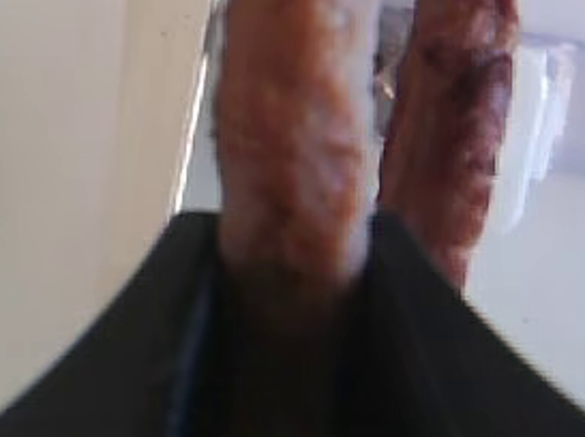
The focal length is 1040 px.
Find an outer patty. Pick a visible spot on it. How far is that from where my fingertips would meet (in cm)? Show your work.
Where the fingertips would meet: pixel (283, 282), depth ≈ 12.2 cm
Outer patty: pixel (292, 101), depth ≈ 10.0 cm
Forward = object depth - fingertip depth = 10.0 - 12.2 = -2.2 cm
Right of the fingertips ≈ 0.1 cm
Down from the fingertips ≈ -2.2 cm
Straight-line distance = √(forward² + right² + down²) = √((-2.2)² + 0.1² + (-2.2)²) = 3.1 cm
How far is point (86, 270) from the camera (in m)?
0.28
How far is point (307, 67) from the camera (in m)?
0.10
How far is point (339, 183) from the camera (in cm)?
10.0
